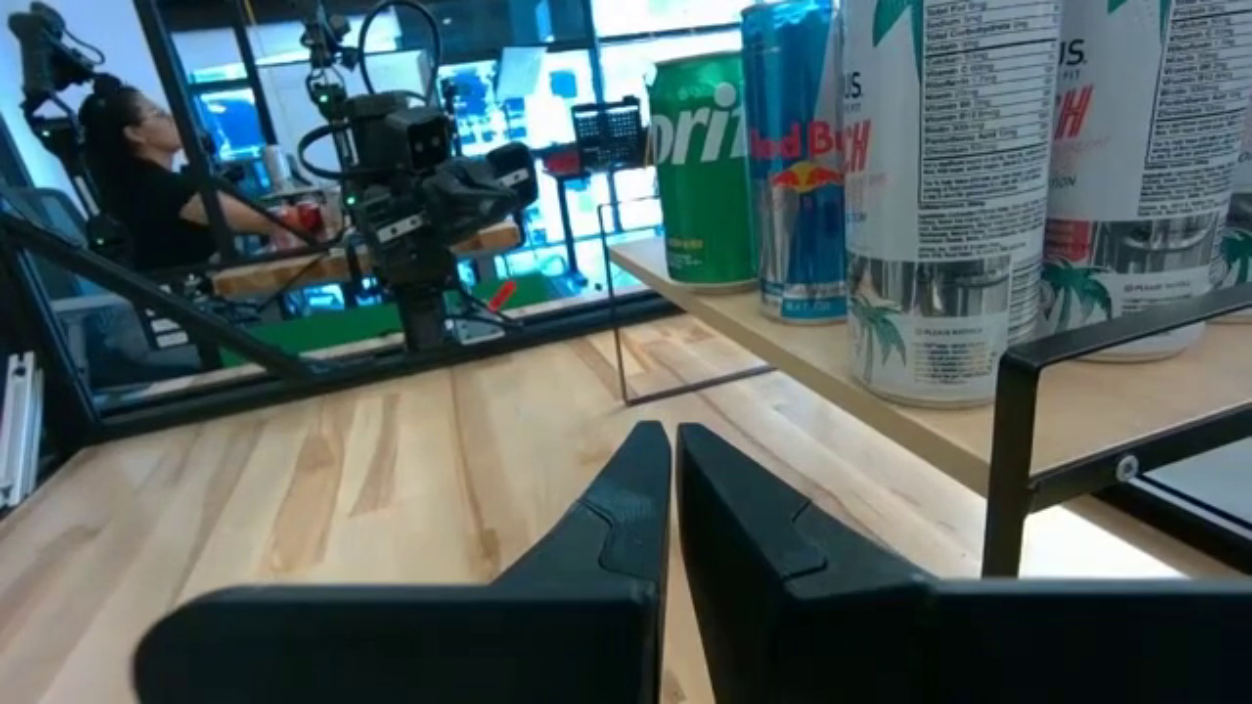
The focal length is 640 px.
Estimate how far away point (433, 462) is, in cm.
52.4
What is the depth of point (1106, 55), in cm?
18.5
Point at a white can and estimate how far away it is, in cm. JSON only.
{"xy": [949, 59], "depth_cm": 16.4}
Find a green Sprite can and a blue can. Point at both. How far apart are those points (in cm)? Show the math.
Green Sprite can: at (697, 145), depth ≈ 31.8 cm
Blue can: at (779, 149), depth ≈ 26.3 cm
Offset across the image ≈ 3.4 cm
Depth offset = 31.8 - 26.3 = 5.5 cm
Distance = √(offset across the image² + depth offset²) = √(3.4² + 5.5²) = 6.5 cm
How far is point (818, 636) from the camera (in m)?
0.051
